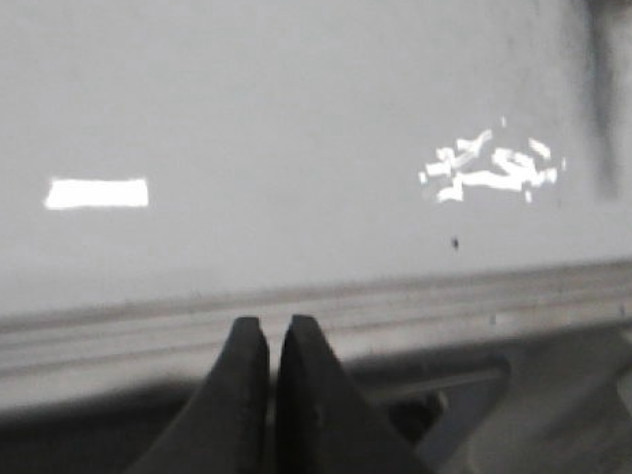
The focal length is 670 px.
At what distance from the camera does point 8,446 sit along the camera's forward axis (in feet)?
0.399

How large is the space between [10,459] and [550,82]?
15.1cm

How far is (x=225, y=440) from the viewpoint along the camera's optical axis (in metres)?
0.078

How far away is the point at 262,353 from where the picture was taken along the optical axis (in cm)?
9.9

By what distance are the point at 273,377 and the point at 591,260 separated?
10.8 centimetres

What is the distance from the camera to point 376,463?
0.075 meters

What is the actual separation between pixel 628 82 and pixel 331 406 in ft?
0.485

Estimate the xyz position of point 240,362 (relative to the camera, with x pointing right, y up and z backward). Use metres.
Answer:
(-0.011, -0.017, -0.095)

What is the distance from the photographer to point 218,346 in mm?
143

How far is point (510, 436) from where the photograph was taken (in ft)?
0.582

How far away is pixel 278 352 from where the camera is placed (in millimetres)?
131

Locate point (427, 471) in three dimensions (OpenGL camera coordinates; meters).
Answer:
(0.011, -0.024, -0.074)

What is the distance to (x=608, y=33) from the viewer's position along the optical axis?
0.186m

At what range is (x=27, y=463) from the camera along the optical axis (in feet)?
0.405

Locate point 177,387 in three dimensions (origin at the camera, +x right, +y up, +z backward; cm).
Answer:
(-2.8, -3.0, -13.7)
